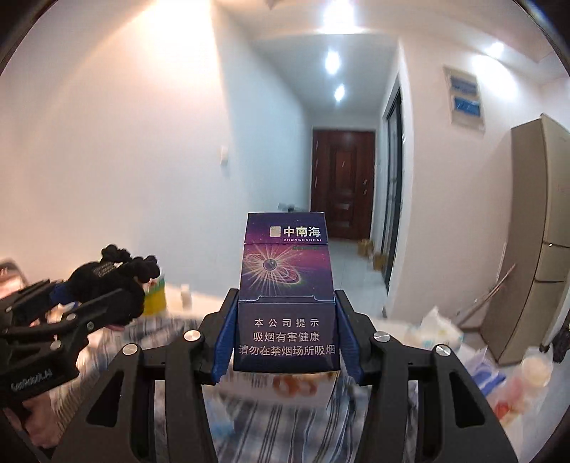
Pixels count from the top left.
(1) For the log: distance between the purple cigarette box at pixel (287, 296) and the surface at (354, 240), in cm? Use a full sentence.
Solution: The distance of the purple cigarette box at pixel (287, 296) from the surface at (354, 240) is about 420 cm.
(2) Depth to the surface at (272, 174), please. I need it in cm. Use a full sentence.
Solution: The distance between the lens and the surface at (272, 174) is 224 cm.
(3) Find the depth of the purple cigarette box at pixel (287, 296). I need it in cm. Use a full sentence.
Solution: The purple cigarette box at pixel (287, 296) sits 10 cm from the camera.
